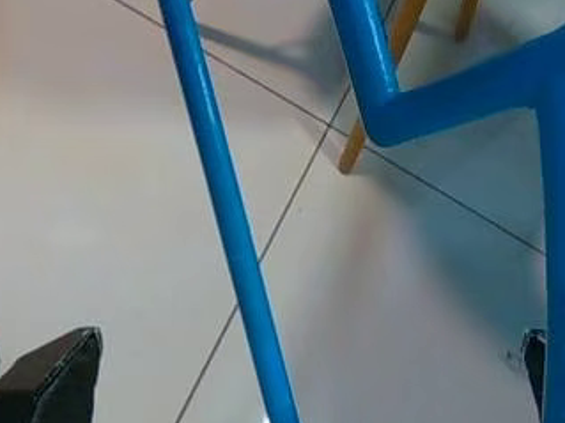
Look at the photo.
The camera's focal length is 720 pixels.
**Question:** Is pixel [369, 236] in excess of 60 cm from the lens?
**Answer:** yes

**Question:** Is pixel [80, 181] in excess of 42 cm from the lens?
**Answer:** yes

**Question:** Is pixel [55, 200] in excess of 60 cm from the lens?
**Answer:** yes

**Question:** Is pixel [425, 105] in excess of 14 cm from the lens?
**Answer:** no

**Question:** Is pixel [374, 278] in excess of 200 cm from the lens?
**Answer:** no

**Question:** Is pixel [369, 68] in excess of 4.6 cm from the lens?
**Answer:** yes

